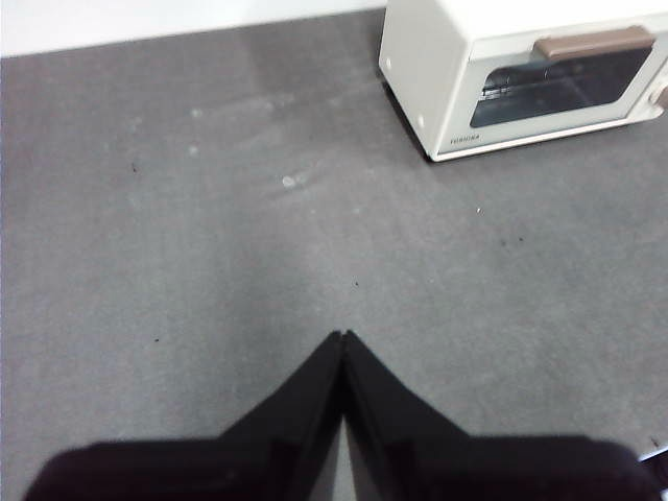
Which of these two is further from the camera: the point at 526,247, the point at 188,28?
The point at 188,28
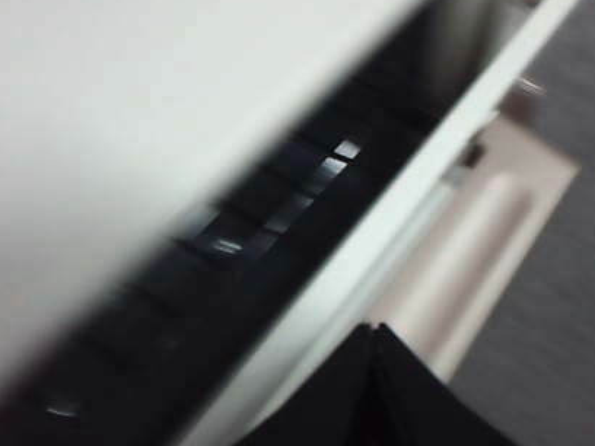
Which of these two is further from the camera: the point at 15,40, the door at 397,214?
The door at 397,214
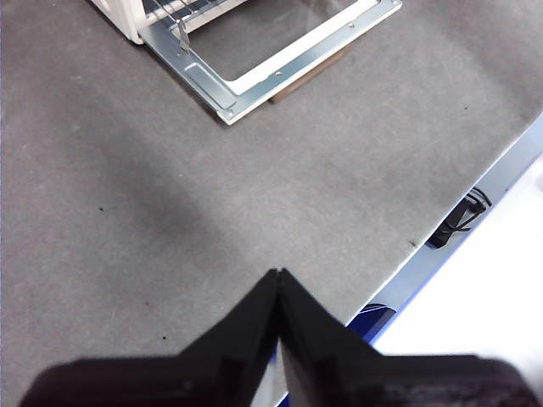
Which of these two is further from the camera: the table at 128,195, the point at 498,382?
The table at 128,195
